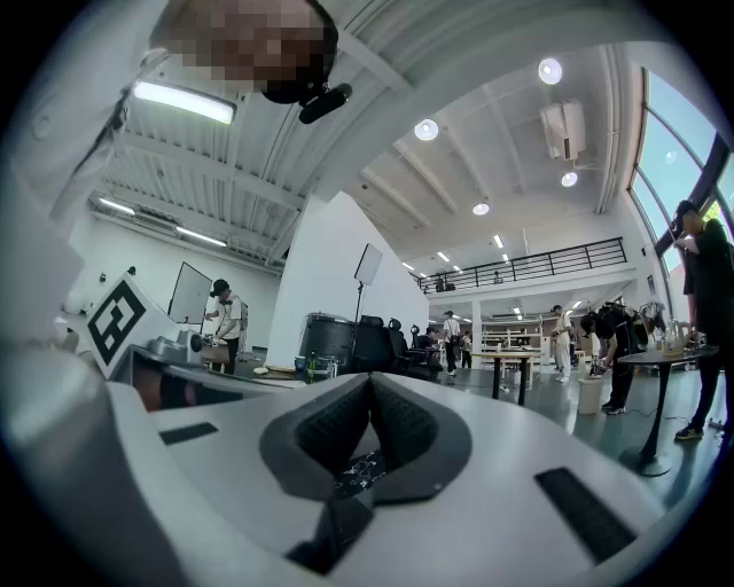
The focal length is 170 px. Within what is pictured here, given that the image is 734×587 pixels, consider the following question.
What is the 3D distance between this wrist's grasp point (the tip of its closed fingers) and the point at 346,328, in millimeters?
2094

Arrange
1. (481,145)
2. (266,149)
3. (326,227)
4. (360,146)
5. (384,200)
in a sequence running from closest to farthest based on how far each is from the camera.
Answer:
(360,146)
(266,149)
(326,227)
(481,145)
(384,200)

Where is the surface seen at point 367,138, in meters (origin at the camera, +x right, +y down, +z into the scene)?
(-0.006, -1.301, 1.213)

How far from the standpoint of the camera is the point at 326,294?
2340 millimetres

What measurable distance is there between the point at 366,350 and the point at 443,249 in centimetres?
599.4

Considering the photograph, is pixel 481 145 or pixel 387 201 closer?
pixel 481 145

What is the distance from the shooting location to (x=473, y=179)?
457.7cm

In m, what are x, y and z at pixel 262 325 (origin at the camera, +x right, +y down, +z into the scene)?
(-2.893, 0.976, 4.244)

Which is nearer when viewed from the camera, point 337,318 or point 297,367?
point 297,367

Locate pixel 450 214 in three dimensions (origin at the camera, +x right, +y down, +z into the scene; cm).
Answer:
(334.1, -304.0, 638.6)

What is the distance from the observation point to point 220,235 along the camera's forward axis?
10.823 feet

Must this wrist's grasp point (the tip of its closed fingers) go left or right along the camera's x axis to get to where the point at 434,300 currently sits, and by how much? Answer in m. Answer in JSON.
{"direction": "right", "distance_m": 2.582}

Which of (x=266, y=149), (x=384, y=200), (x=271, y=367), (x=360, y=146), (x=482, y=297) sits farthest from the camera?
(x=384, y=200)

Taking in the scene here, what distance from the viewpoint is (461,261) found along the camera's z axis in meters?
7.80

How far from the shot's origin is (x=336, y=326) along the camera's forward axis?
205.3 cm

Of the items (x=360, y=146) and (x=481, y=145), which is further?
(x=481, y=145)

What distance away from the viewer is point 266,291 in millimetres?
4441

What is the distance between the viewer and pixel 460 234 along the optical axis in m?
6.15

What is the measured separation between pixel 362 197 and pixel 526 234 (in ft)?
20.43

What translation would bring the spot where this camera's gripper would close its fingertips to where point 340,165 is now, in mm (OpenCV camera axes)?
(-281, -1313, 1429)

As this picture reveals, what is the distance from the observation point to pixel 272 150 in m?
1.55

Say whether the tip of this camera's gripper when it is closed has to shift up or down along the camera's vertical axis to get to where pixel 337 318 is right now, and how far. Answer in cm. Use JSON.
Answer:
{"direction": "down", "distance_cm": 30.1}

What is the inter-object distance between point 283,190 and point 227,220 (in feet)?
6.05

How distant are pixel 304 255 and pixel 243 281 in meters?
3.47

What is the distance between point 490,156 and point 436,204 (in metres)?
2.61

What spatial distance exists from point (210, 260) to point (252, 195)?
2722 millimetres

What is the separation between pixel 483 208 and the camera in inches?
166.68
